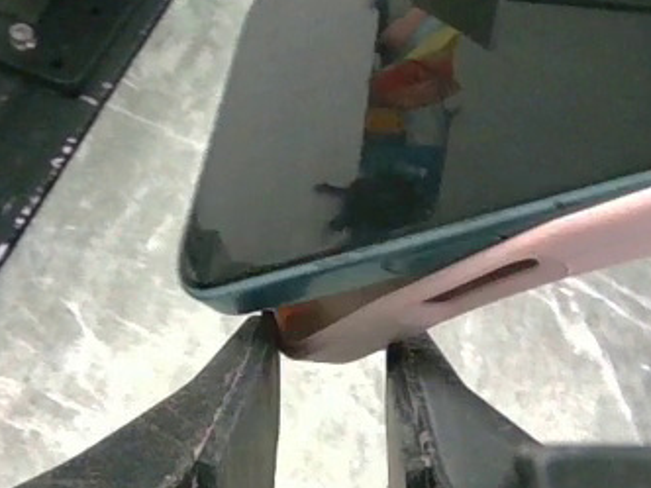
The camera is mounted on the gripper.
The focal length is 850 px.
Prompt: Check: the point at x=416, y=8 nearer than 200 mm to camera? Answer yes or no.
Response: yes

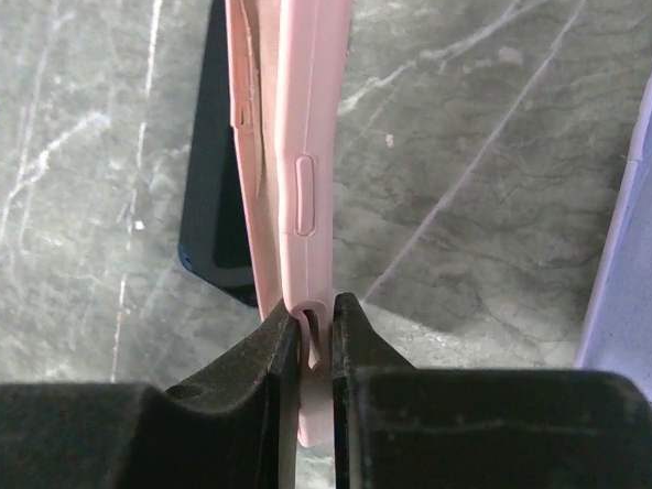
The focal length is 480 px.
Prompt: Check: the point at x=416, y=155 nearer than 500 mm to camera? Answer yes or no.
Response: yes

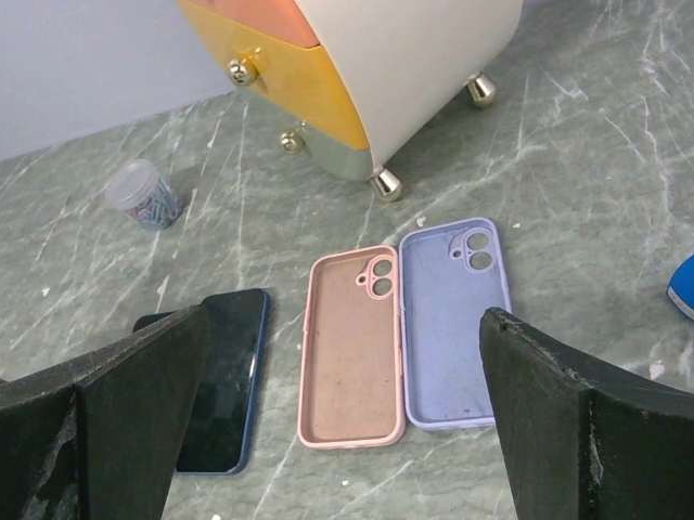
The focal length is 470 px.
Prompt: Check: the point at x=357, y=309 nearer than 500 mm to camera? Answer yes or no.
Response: yes

